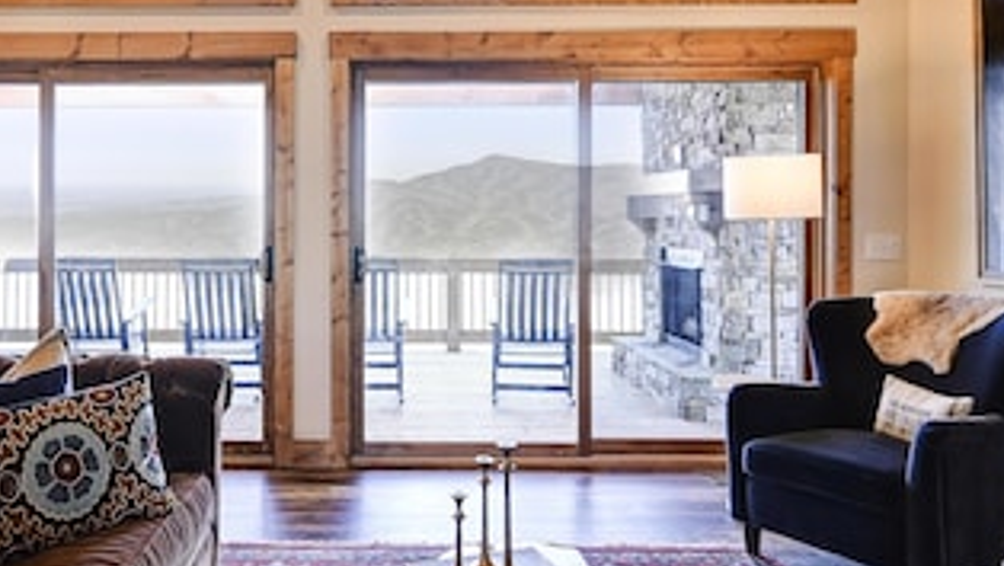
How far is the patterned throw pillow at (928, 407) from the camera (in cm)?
350.4
